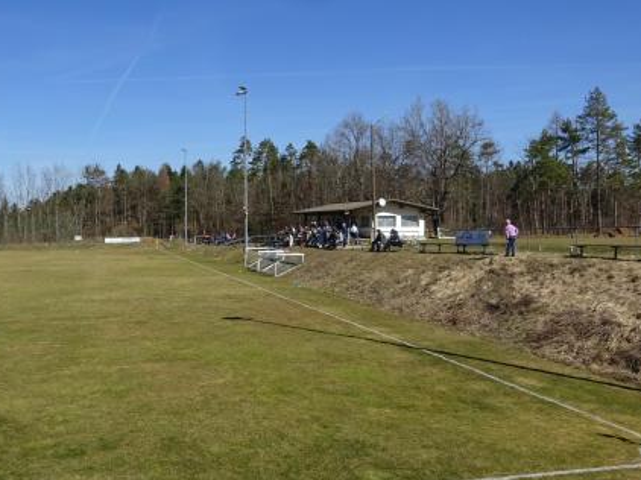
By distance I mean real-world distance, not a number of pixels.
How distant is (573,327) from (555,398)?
5542 millimetres

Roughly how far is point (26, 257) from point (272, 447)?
68.0m

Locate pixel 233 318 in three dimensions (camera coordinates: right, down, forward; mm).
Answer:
(-2849, 2548, 20964)

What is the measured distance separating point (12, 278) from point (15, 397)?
29.1 m

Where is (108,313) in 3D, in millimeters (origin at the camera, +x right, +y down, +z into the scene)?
(-7263, 2531, 21769)

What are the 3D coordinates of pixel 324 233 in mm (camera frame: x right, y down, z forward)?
(233, -487, 47453)

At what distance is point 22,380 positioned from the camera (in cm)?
1224

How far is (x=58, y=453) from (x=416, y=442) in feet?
15.8

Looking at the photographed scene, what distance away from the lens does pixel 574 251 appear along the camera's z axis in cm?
2554

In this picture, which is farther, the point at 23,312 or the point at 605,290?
the point at 23,312

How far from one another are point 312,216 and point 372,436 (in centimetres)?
6959

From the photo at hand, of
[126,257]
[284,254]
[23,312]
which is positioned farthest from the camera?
[126,257]

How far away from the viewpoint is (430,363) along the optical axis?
14.5 m

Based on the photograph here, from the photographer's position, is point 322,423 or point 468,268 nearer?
point 322,423

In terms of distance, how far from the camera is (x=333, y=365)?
46.2 ft

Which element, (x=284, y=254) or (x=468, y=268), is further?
(x=284, y=254)

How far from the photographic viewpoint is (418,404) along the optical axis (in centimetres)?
1102

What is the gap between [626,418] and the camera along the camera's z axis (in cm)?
1058

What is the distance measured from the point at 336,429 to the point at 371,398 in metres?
1.88

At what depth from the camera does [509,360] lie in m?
15.2

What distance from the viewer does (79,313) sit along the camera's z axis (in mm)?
21720

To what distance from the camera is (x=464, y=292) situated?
75.4ft

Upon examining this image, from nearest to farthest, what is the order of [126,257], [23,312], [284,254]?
[23,312] → [284,254] → [126,257]
